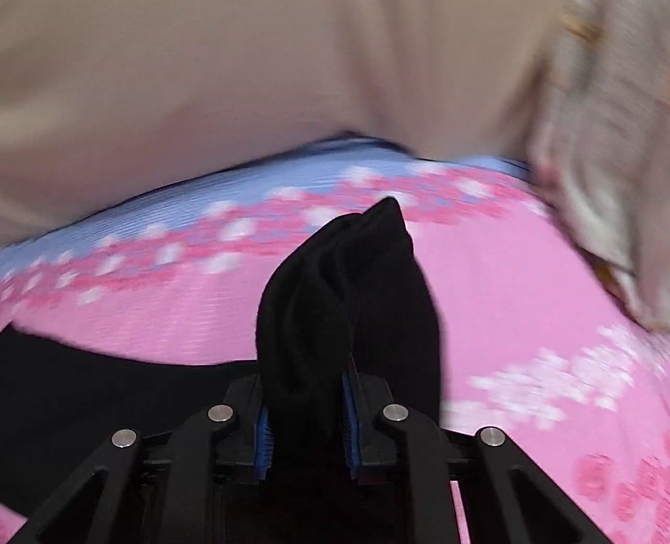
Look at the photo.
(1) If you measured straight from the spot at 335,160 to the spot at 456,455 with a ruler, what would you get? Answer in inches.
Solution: 16.6 in
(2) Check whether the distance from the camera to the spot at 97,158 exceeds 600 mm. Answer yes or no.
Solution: No
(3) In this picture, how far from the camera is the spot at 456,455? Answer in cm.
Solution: 7.0 cm
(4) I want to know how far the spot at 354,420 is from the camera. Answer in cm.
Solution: 8.2 cm
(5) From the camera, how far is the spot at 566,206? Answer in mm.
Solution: 297 mm
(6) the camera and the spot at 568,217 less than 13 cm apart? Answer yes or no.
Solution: No
